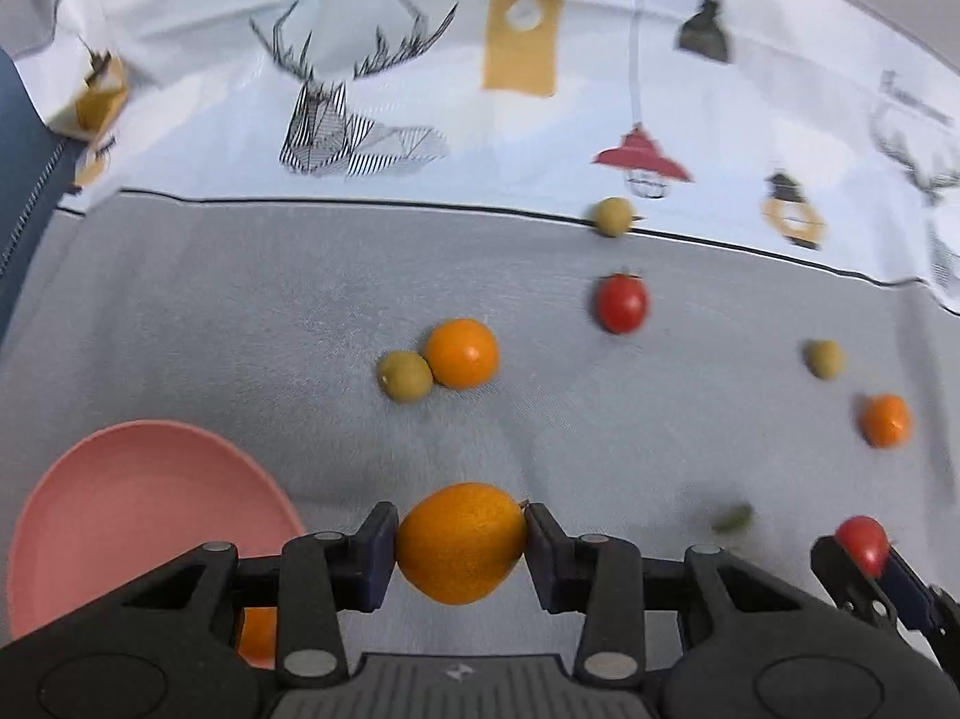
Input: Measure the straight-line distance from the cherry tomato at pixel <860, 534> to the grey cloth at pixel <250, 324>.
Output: 13.5 inches
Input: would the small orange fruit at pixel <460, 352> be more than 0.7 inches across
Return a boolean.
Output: true
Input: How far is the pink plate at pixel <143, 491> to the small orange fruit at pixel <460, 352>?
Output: 7.6 inches
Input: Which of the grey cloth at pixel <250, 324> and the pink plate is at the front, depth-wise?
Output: the pink plate
